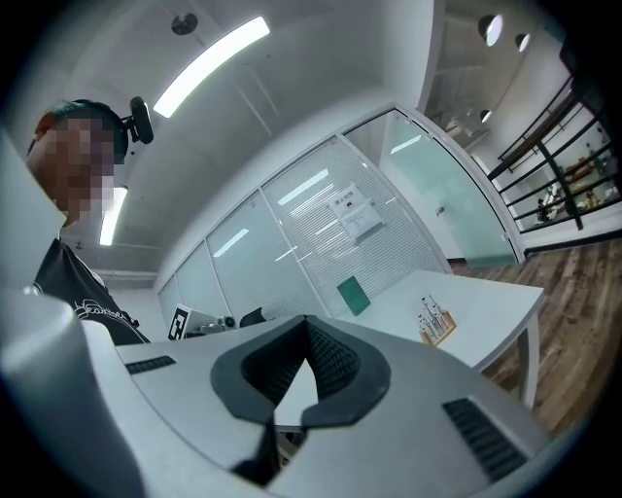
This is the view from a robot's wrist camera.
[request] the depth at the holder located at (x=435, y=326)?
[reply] 31 centimeters
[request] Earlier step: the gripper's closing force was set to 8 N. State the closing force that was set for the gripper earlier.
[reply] 8 N
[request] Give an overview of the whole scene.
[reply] A grey gripper with dark jaws fills the bottom of the fisheye view, and a person in a dark top with a device on their head is at the left. Beyond the gripper is a white table holding a flat green item and a small orange-and-white item. Glass partitions with a paper notice stand behind it, and a dark railing is visible at the right.
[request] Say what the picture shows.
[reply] A wide-angle view past a gripper shows a white table with a green item and a small orange-and-white item on it, with a person wearing a head-mounted device at the left.
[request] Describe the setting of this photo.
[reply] It is an indoor office-like space with glass partitions, ceiling lights and a wood-look floor.
